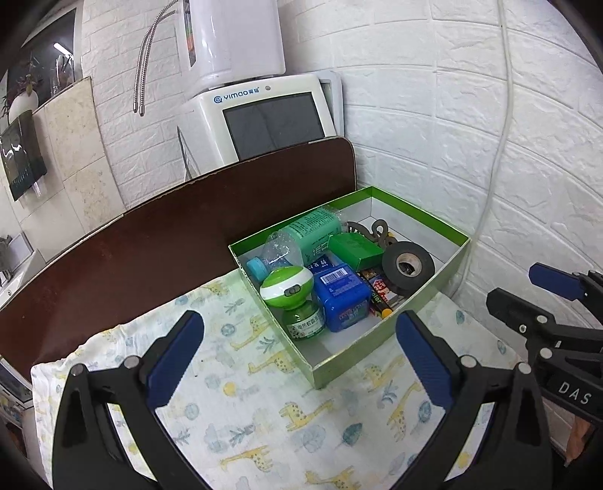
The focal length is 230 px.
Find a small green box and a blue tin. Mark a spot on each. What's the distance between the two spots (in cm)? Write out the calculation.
Small green box: pixel (354, 249), depth ≈ 28.9 cm
Blue tin: pixel (341, 296), depth ≈ 23.7 cm
Gap across the image ≈ 5.5 cm
Depth gap = 28.9 - 23.7 = 5.2 cm
Straight-line distance = √(gap across the image² + depth gap²) = √(5.5² + 5.2²) = 7.6 cm
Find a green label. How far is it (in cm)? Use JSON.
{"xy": [309, 234], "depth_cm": 29.6}
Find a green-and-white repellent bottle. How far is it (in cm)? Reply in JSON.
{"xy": [288, 288], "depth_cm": 21.7}
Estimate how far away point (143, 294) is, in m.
0.267
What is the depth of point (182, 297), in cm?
30.2
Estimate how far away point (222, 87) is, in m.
0.289
